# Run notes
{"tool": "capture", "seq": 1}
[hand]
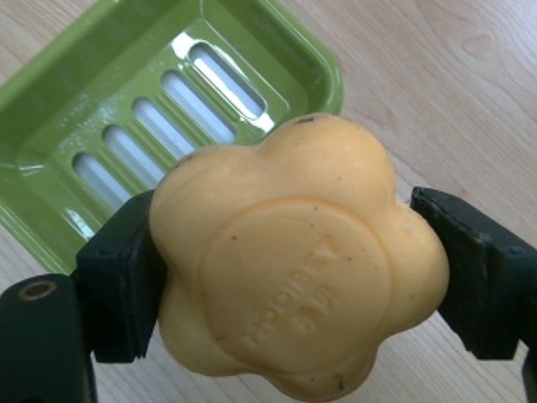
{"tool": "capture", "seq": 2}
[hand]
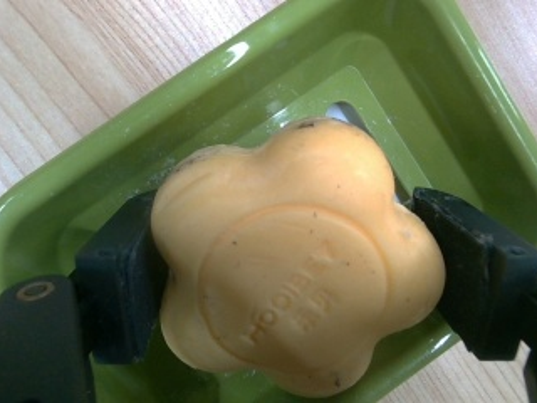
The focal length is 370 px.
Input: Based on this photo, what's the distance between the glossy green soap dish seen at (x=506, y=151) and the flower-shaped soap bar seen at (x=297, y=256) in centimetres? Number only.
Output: 6.5
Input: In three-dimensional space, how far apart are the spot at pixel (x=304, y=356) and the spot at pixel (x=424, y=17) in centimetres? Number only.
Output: 8.0
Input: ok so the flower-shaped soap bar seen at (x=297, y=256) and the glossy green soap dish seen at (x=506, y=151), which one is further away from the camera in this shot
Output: glossy green soap dish
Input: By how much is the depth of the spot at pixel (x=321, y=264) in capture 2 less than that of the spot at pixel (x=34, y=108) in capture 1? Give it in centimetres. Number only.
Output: 7.9
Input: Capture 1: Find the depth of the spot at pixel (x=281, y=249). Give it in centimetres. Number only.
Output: 6.2
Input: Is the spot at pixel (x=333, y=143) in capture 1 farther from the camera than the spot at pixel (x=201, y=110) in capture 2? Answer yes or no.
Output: no
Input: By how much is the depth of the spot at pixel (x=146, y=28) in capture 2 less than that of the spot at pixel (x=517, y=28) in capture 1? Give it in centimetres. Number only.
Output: 5.8
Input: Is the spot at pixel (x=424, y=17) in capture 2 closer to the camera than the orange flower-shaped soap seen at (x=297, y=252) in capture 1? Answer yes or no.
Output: no
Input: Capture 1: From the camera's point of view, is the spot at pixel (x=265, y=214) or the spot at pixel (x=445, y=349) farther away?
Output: spot at pixel (x=445, y=349)
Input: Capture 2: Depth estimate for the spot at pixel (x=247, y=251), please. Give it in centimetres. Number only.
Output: 6.0
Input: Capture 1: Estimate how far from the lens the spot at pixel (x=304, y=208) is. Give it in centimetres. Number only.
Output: 6.1
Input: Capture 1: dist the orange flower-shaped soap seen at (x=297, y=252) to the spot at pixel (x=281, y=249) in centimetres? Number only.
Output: 0.3
